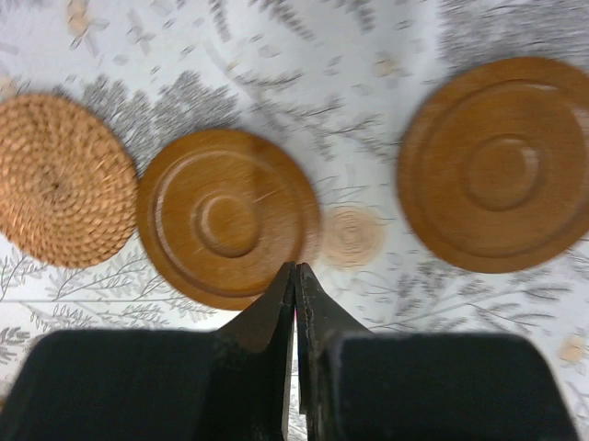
**Depth to the dark coaster @ column 227, row 217, please. Give it in cm.**
20.8

**Where along the depth axis is the spot at pixel column 395, row 397, counting from the camera, in cm?**
3.1

**Now find how far the dark coaster @ column 227, row 217 is from the spot at pixel column 41, row 311. Give it in cm.**
16.4

